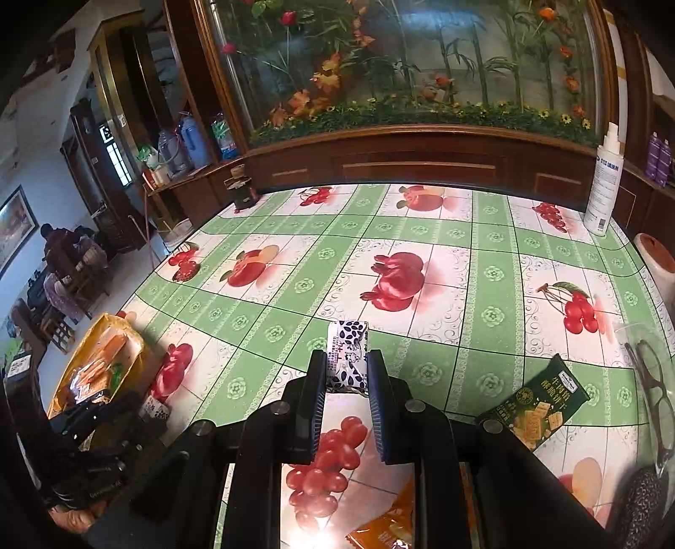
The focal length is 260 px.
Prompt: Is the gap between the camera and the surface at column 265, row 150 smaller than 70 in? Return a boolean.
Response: True

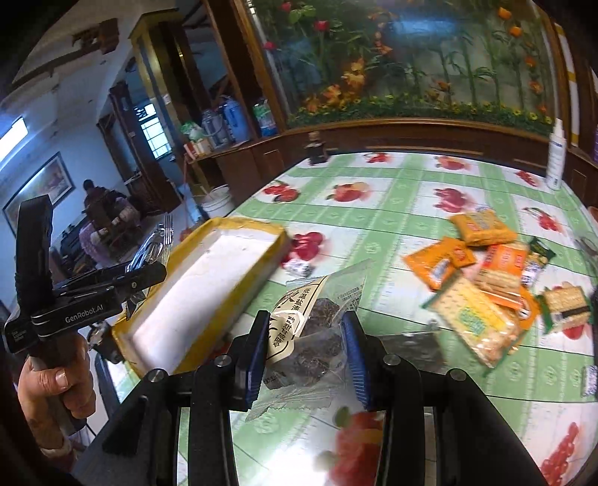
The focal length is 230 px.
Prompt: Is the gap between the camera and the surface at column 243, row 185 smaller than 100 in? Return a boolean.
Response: True

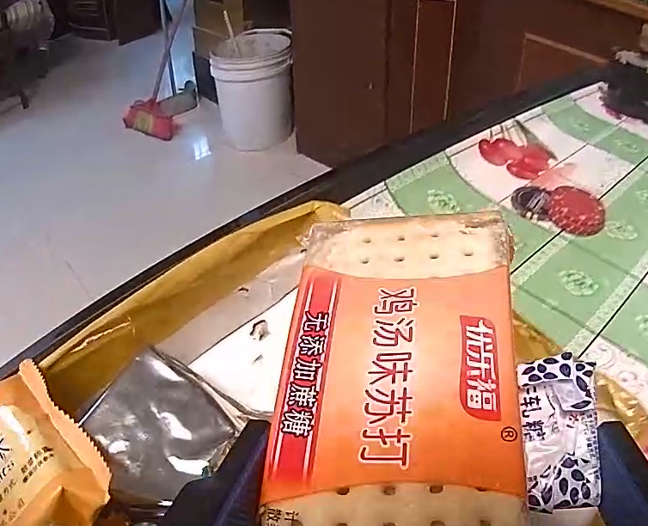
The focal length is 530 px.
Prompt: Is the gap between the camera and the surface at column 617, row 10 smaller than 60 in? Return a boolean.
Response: True

